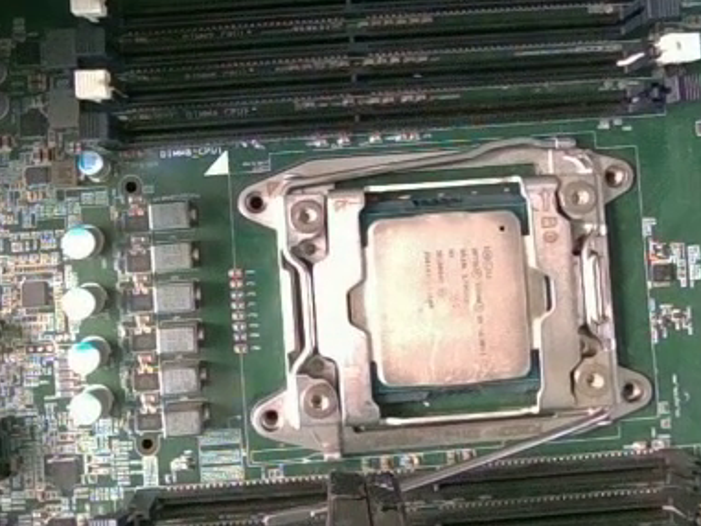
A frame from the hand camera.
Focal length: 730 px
[INFO] point 26,425 depth estimate: 0.186 m.
[INFO] point 696,407 depth estimate: 0.196 m.
[INFO] point 80,103 observed depth: 0.175 m.
[INFO] Euclidean point 696,407–point 26,425: 0.174 m.
[INFO] distance camera to point 348,320: 0.183 m.
[INFO] point 271,159 distance to camera: 0.188 m.
[INFO] measured depth of point 446,274: 0.183 m.
